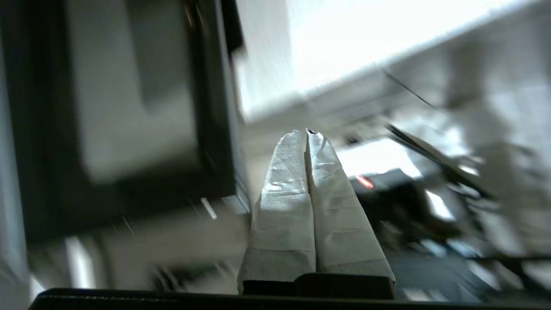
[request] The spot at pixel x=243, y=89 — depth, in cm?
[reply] Roughly 43.8 centimetres.
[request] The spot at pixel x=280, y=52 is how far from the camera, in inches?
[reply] Roughly 15.4 inches.
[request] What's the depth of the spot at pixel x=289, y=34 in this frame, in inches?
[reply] Roughly 15.0 inches.
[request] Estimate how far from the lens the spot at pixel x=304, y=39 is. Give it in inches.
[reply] Roughly 14.5 inches.
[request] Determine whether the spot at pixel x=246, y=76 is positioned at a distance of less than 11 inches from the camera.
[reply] No.
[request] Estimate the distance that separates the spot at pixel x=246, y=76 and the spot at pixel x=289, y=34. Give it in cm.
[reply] Roughly 9.5 centimetres.
